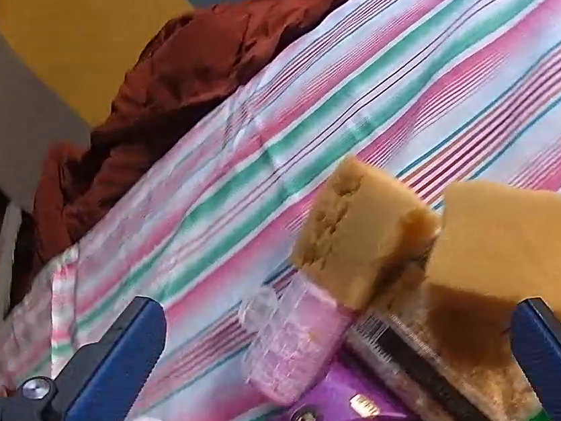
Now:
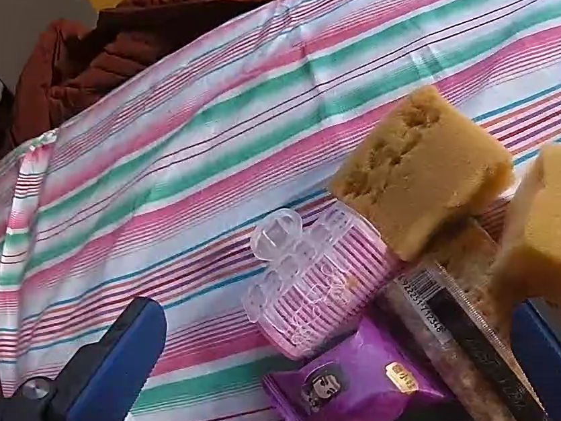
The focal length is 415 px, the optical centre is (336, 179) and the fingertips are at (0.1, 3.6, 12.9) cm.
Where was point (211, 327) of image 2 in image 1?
[226, 392]
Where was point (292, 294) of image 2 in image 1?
[270, 354]
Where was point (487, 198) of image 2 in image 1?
[420, 241]
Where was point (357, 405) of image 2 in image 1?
out of view
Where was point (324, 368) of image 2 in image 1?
[302, 408]
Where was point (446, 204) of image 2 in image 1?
[373, 258]
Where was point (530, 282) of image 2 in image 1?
[458, 309]
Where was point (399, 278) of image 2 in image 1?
[354, 324]
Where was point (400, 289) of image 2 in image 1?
[356, 334]
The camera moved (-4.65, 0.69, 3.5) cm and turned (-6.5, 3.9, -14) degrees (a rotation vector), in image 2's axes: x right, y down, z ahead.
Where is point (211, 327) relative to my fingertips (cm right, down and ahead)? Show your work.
In image 1: (226, 392)
Lens distortion: too large to triangulate
Depth by eye ~ 21.0 cm
Right of the camera ~ -6.9 cm
Down from the camera ~ 8.1 cm
Offset = (right, down, depth) - fingertips = (-6.9, 8.1, 21.0) - (0.1, 3.6, 12.9) = (-7.0, 4.5, 8.1) cm
Would closing now pinch that exact spot? no
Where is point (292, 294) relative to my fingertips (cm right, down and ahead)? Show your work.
In image 1: (270, 354)
Lens distortion: too large to triangulate
Depth by eye ~ 16.8 cm
Right of the camera = (x - centre x) * depth / focal length = (292 - 336) * 16.8 / 415 = -1.8 cm
Down from the camera = (y - centre y) * depth / focal length = (294 - 179) * 16.8 / 415 = 4.7 cm
Offset = (right, down, depth) - fingertips = (-1.8, 4.7, 16.8) - (0.1, 3.6, 12.9) = (-1.9, 1.1, 3.9) cm
Would closing now pinch that exact spot? no
